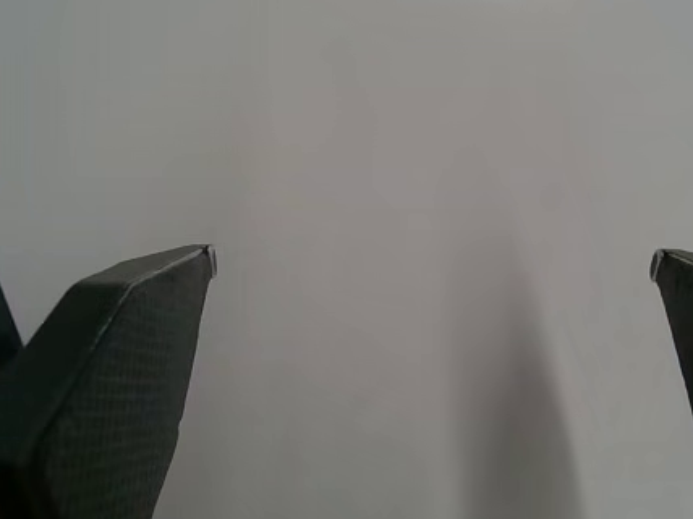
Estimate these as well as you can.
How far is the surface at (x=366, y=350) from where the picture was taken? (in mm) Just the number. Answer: 123
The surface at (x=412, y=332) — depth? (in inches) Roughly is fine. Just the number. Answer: 5
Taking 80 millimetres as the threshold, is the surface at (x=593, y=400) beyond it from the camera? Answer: Yep.
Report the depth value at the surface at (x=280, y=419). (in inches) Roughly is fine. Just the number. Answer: 4
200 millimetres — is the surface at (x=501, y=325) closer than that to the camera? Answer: Yep.
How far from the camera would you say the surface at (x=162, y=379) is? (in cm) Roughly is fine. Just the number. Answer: 8
